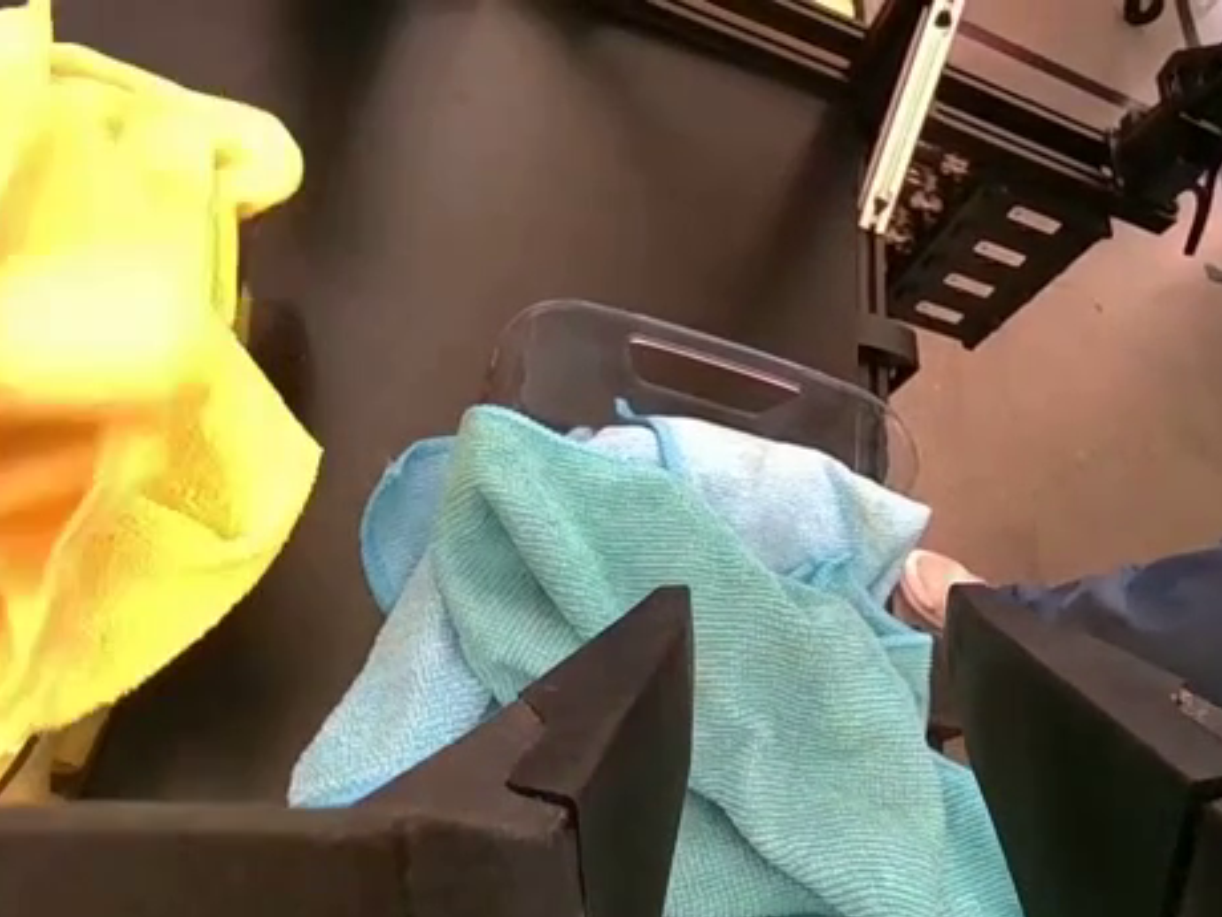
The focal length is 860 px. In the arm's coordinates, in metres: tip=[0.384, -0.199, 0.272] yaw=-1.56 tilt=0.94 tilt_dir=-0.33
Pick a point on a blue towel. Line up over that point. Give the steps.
Blue towel: at (532, 527)
Going straight down, the gripper lands at: (468, 862)
Gap right in the picture ≈ -0.018 m (measured in the arm's xy plane; from this camera angle, the point appears right of the landing spot)
Gap up in the picture ≈ 0.068 m
Picture right, in the arm's axes = (cos(yaw), sin(yaw)) = (cos(-1.56), sin(-1.56)) = (0.011, -1.000)
Picture up, in the arm's axes = (-sin(yaw), cos(yaw)) = (1.000, 0.011)
Move = gap right × picture right + gap up × picture up = -0.018 × (0.011, -1.000) + 0.068 × (1.000, 0.011) = (0.068, 0.019) m
New position = tip + move = (0.384, -0.199) + (0.068, 0.019) = (0.452, -0.180) m
Distance to move = √(0.068² + 0.019²) = 0.071 m
Lined up before the move (within 0.02 m)? 0.071 ≥ 0.02, so no
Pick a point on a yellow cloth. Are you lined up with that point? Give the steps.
Yellow cloth: at (102, 453)
Going straight down, the gripper lands at: (468, 862)
Gap right in the picture ≈ -0.116 m
Gap up in the picture ≈ 0.063 m
Picture right, in the arm's axes = (cos(yaw), sin(yaw)) = (cos(-1.56), sin(-1.56)) = (0.011, -1.000)
Picture up, in the arm's axes = (-sin(yaw), cos(yaw)) = (1.000, 0.011)
Move = gap right × picture right + gap up × picture up = -0.116 × (0.011, -1.000) + 0.063 × (1.000, 0.011) = (0.062, 0.117) m
New position = tip + move = (0.384, -0.199) + (0.062, 0.117) = (0.446, -0.082) m
Distance to move = √(0.062² + 0.117²) = 0.132 m
Lined up (within 0.02 m)? 0.132 ≥ 0.02, so no
